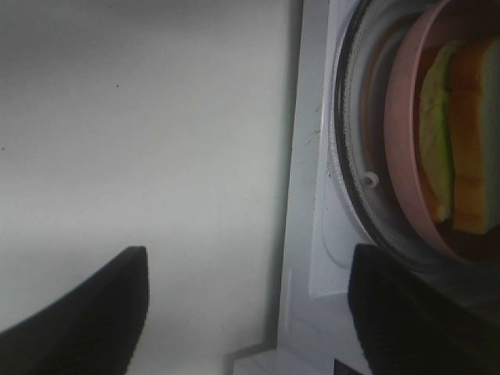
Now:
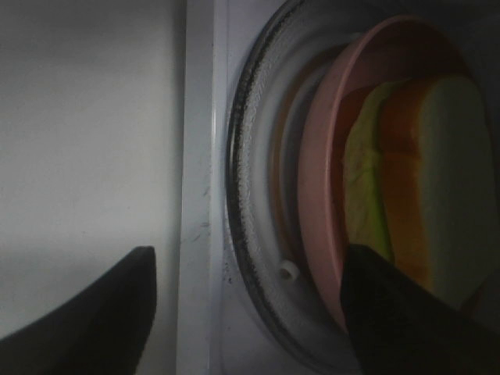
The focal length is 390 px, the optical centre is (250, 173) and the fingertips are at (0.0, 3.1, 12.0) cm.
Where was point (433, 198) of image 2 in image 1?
[490, 126]
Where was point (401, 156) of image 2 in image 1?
[468, 92]
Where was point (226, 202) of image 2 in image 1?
[332, 118]
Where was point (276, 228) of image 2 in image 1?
[363, 147]
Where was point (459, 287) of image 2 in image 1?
out of view
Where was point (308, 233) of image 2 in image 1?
[392, 145]
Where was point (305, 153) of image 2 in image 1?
[394, 83]
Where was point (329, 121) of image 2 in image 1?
[415, 58]
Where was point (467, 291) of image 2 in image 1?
out of view
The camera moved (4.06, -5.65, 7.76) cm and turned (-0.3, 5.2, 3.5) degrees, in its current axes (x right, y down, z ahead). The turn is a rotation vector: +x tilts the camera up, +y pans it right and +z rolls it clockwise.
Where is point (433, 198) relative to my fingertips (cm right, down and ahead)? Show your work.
Match in image 1: (490, 126)
Lens distortion: small
Corrected for the turn = (490, 126) rotated by (0.3, -5.2, -3.5) degrees = (441, 113)
Disparity in y = 113 - 198 = -85 px
Pixels from centre = 113 - 173 = -60 px
Depth = (focal length · move down - pixels from centre · move ahead) / disparity = (390 · (-5.65) - (-60) · 7.76) / (-85) = (-2203.5 - (-465.6)) / (-85) = -1737.9 / (-85) = 20.4 cm
Right of the camera = (x - centre x) · depth / focal length = (433 - 250) · 20.4 / 390 = 9.6 cm
Down from the camera = (y - centre y) · depth / focal length = (198 - 173) · 20.4 / 390 = 1.3 cm
Offset = (right, down, depth) - fingertips = (9.6, 1.3, 20.4) - (0.0, 3.1, 12.0) = (9.6, -1.8, 8.4) cm
If I closed now, would that point be between the fingertips? no
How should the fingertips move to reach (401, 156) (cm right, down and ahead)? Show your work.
Match in image 1: (468, 92)
Lens distortion: small
Corrected for the turn = (468, 92) rotated by (0.3, -5.2, -3.5) degrees = (419, 82)
Disparity in y = 82 - 156 = -74 px
Pixels from centre = 82 - 173 = -91 px
Depth = (focal length · move down - pixels from centre · move ahead) / disparity = (390 · (-5.65) - (-91) · 7.76) / (-74) = (-2203.5 - (-706.16)) / (-74) = -1497.34 / (-74) = 20.2 cm
Right of the camera = (x - centre x) · depth / focal length = (401 - 250) · 20.2 / 390 = 7.8 cm
Down from the camera = (y - centre y) · depth / focal length = (156 - 173) · 20.2 / 390 = -0.9 cm
Offset = (right, down, depth) - fingertips = (7.8, -0.9, 20.2) - (0.0, 3.1, 12.0) = (7.8, -4.0, 8.2) cm
If I closed now, would that point be between the fingertips? no
